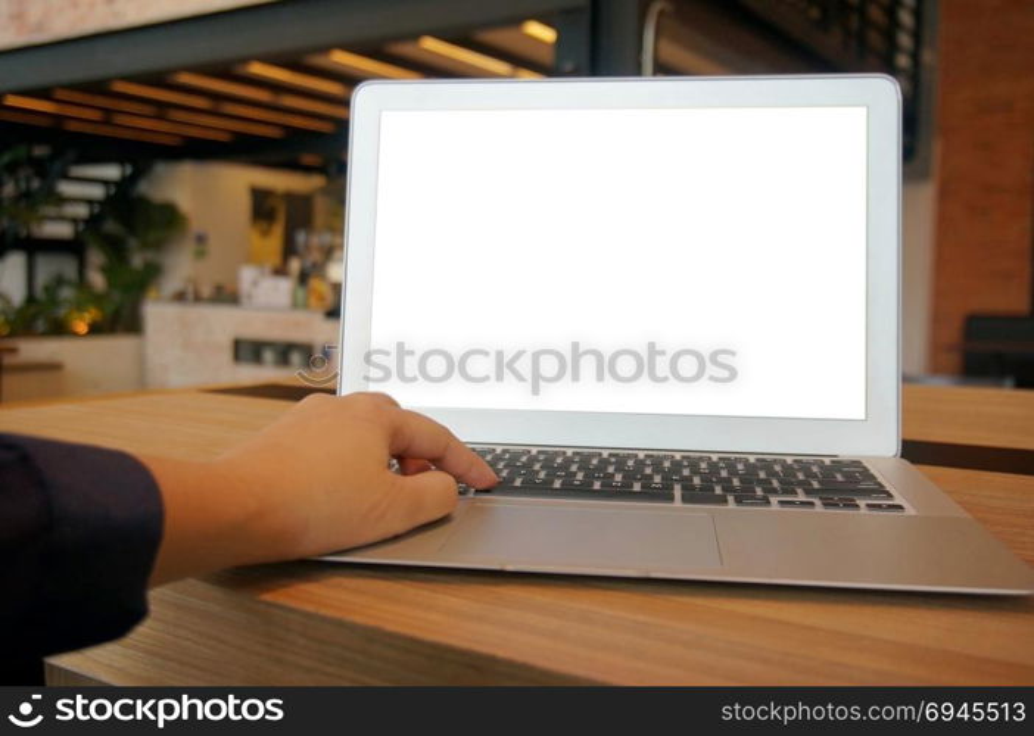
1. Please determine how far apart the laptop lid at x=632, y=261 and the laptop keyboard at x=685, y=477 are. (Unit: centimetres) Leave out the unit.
15
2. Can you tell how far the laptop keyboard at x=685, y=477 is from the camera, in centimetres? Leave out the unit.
69
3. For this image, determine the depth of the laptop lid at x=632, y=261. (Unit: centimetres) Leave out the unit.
78
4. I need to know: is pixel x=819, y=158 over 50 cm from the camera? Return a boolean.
true
